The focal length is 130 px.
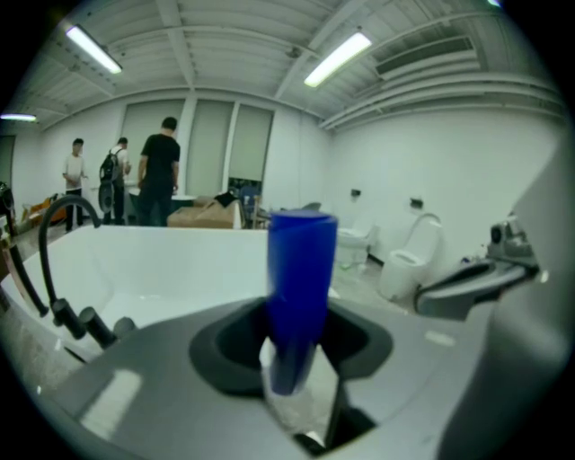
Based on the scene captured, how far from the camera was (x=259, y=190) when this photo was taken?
2894 mm

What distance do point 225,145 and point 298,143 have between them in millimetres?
1579

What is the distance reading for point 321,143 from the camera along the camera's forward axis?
2.90 meters

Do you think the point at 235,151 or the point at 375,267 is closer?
the point at 375,267

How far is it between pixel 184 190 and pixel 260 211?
1.70m

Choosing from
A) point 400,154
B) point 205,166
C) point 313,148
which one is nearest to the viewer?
point 400,154

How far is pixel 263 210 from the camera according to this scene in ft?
7.83

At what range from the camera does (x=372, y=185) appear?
2059 millimetres

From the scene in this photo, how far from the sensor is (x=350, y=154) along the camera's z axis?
245.1cm

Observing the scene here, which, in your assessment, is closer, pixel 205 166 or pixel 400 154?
pixel 400 154

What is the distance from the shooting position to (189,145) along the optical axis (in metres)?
2.10

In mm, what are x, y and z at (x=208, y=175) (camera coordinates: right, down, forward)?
(-1636, -1129, 2453)

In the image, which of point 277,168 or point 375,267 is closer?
point 375,267

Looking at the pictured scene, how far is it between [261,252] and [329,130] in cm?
351.7

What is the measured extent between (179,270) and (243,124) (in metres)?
3.01

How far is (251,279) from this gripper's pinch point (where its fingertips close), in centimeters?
81.7

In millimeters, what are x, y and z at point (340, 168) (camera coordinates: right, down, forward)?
(1164, -1367, 2729)

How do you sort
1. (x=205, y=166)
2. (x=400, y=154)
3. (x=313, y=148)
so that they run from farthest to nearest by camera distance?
(x=313, y=148)
(x=205, y=166)
(x=400, y=154)

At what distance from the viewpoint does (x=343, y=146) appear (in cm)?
262.1

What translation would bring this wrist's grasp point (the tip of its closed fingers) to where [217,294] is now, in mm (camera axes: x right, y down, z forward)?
(-456, 356, 650)

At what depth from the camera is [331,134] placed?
9.498 feet

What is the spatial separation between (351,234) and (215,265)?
1692mm

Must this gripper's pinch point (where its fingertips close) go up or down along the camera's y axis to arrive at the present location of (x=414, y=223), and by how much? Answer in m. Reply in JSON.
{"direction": "up", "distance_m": 0.138}

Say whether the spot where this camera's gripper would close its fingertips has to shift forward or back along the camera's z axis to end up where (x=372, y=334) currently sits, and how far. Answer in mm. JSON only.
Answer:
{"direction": "back", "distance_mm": 56}

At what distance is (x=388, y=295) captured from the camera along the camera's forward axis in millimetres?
1129

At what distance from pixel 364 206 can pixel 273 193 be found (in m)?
1.87

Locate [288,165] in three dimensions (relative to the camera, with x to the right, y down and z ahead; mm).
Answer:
(14, -1440, 2849)
